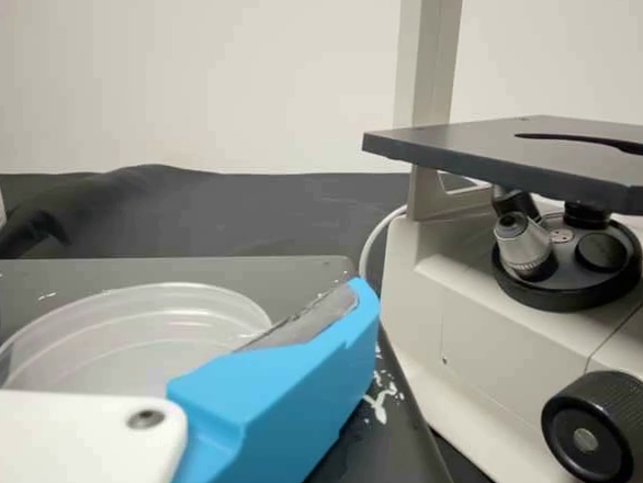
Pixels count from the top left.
Prompt: The spot at pixel <137, 118> is how far from the camera? I need it in inches. Round it.
Response: 40

Prompt: Which is nearer to the camera, would you say: the spot at pixel <232, 430> or the spot at pixel <137, 96>?
Response: spot at pixel <232, 430>

Prompt: How far back from the lens is the spot at pixel <431, 152>? I need it in inches. Round it.
Response: 11

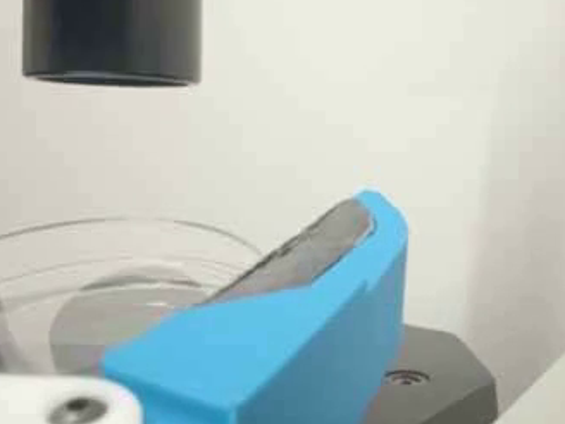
Prompt: The spot at pixel <517, 9> is how far from the camera? I need it in inches. Round it.
Response: 15

Prompt: How far back from the lens is the spot at pixel <436, 259>? I need it in inches. Round it.
Response: 17

